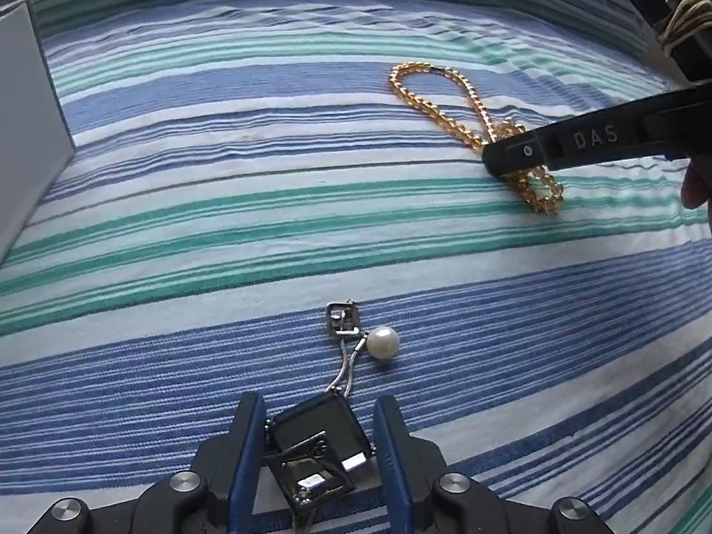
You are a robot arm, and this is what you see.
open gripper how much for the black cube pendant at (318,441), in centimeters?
3.0

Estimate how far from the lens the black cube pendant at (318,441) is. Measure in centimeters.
11.2

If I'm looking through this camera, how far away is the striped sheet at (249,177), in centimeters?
18.4

